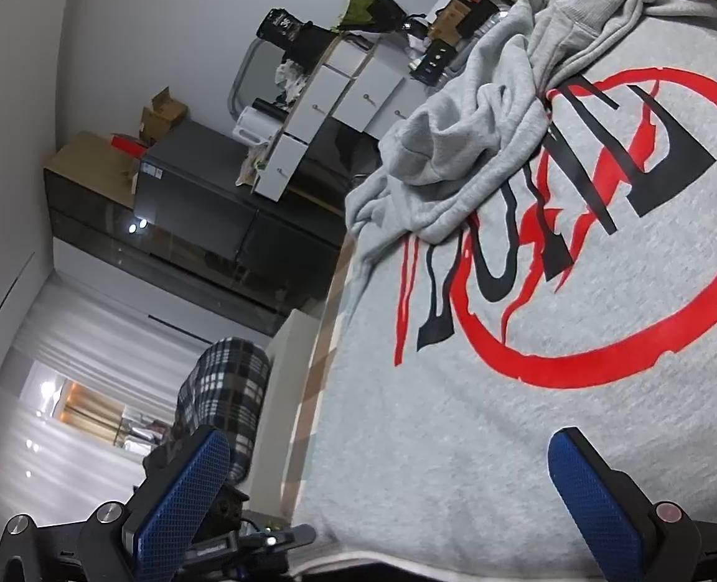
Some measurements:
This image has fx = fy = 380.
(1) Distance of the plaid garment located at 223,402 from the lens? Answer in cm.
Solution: Somewhere near 53.8cm.
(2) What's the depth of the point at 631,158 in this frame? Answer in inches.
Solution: The camera is 7.1in from the point at 631,158.
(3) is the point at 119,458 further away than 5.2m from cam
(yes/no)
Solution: no
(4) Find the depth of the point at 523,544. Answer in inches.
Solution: It's roughly 5.7in from the lens.
